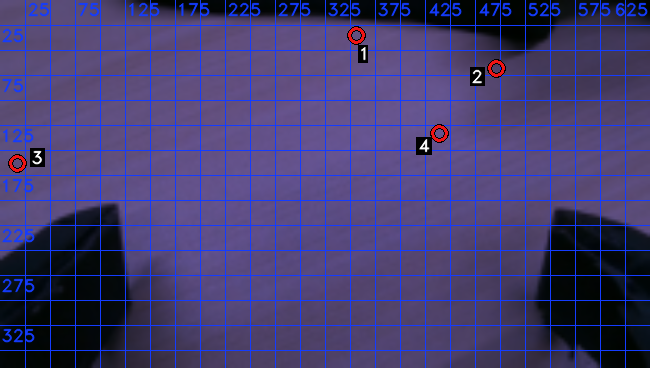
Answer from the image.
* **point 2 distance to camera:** 13 cm
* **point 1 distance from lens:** 14 cm
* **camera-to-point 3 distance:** 11 cm
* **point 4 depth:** 12 cm
